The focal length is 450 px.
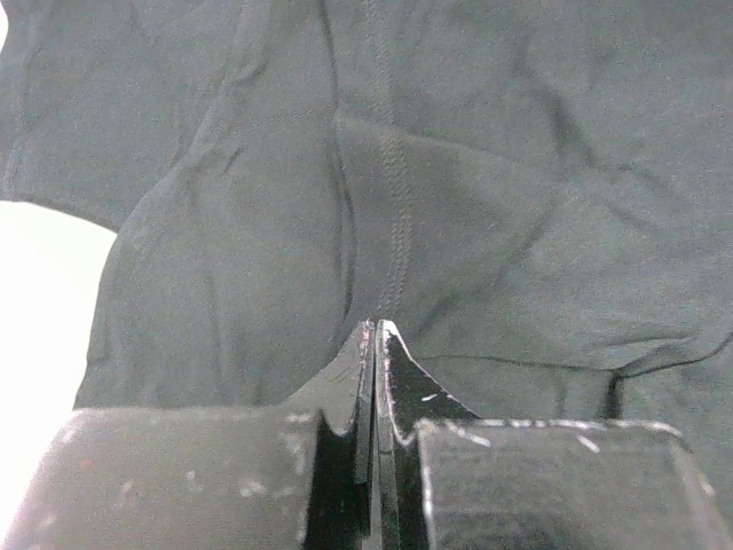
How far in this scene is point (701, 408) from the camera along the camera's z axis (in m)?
0.144

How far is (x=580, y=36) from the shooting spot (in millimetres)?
165

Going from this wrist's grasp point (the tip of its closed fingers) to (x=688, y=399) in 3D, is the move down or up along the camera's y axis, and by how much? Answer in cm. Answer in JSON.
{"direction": "down", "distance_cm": 2.1}

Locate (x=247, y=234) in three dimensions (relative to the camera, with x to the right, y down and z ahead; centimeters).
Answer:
(-5.4, -1.8, 19.5)

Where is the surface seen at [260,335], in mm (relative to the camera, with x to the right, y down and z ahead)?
(-47, 25, 189)

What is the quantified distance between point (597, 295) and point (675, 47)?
0.092 m

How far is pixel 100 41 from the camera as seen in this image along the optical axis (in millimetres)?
229

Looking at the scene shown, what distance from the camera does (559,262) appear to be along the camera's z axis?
0.523 ft

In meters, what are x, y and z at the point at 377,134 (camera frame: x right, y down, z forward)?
(0.002, -0.058, 0.183)

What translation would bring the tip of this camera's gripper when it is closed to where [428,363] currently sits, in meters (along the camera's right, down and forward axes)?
(0.020, 0.014, 0.020)

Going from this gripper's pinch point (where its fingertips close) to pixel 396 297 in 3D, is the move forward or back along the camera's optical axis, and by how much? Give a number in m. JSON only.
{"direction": "forward", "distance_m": 0.025}

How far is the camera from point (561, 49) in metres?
0.166

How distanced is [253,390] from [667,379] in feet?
0.504

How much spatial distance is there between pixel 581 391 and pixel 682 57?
0.122 meters

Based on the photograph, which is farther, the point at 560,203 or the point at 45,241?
the point at 45,241

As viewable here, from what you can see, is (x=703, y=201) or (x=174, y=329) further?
(x=174, y=329)

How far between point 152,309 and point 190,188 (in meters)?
0.059

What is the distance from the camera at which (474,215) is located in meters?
0.169

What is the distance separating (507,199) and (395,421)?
11.8 cm

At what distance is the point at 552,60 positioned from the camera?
0.167 metres

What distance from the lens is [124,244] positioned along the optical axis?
0.212 meters

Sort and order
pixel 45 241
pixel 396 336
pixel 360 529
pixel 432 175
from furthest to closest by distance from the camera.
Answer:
pixel 45 241 → pixel 432 175 → pixel 396 336 → pixel 360 529

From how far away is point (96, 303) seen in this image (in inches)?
8.41

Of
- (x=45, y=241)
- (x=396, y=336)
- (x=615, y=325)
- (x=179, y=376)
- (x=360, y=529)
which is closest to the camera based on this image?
(x=360, y=529)

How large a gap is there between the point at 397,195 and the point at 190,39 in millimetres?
132

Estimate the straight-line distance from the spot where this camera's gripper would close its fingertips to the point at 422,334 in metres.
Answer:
0.028

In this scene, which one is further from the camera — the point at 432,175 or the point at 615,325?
the point at 432,175
